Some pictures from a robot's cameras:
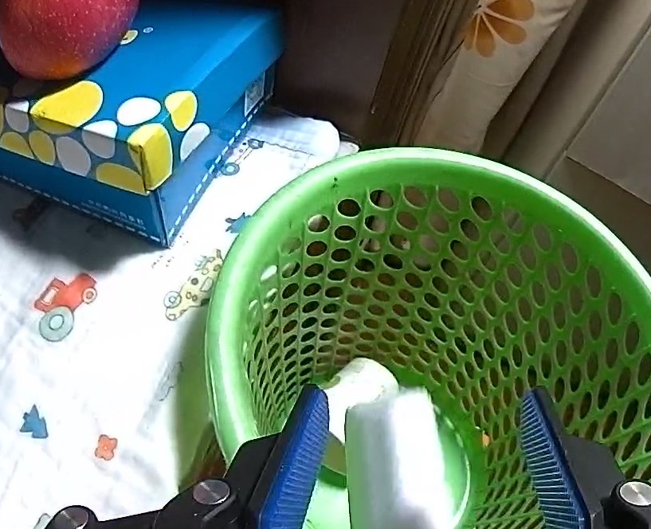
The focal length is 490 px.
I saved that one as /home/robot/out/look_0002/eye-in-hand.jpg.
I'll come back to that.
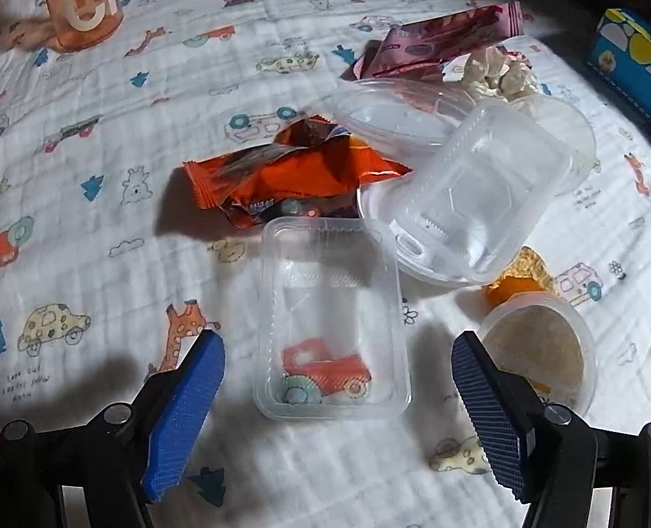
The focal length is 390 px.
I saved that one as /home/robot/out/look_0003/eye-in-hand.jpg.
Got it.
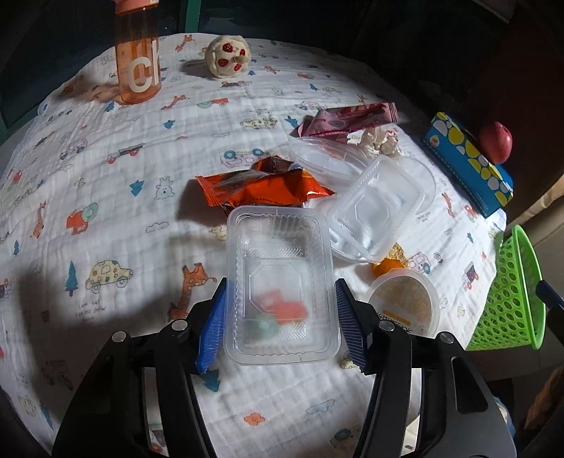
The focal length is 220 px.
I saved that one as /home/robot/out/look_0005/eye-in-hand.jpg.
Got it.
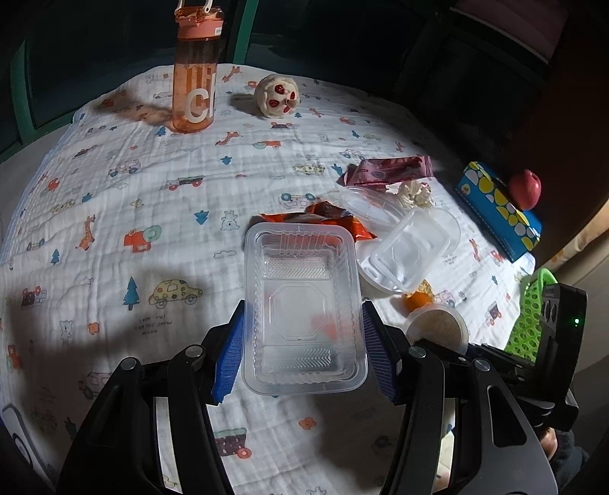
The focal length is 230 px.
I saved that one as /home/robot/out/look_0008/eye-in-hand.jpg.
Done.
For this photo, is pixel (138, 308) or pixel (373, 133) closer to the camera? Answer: Between pixel (138, 308) and pixel (373, 133), the one that comes first in depth is pixel (138, 308).
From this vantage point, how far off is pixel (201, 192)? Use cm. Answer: In camera coordinates, pixel (201, 192) has a depth of 25cm.
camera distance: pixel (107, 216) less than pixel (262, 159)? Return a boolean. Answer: True
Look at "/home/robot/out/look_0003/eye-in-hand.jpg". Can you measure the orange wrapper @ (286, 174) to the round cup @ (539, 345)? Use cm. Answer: Measured in 3D, the distance from the orange wrapper @ (286, 174) to the round cup @ (539, 345) is 14cm.
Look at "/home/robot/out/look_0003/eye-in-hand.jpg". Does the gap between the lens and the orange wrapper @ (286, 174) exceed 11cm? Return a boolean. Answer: True
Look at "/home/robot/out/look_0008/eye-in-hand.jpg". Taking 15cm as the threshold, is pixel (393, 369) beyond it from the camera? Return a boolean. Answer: False
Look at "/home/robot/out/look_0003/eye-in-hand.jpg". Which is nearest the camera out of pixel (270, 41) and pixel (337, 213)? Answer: Between pixel (270, 41) and pixel (337, 213), the one more in the foreground is pixel (337, 213).
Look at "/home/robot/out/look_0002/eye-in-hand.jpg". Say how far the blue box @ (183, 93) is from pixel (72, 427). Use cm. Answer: The distance of the blue box @ (183, 93) from pixel (72, 427) is about 17cm.
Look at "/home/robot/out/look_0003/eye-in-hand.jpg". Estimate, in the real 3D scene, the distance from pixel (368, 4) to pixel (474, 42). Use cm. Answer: The segment joining pixel (368, 4) and pixel (474, 42) has a length of 17cm.
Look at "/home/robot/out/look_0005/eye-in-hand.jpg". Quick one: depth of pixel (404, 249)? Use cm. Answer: The z-distance from the camera to pixel (404, 249) is 21cm.
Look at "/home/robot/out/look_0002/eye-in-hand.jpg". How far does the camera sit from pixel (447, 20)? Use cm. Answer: Relative to the camera, pixel (447, 20) sits at a depth of 32cm.
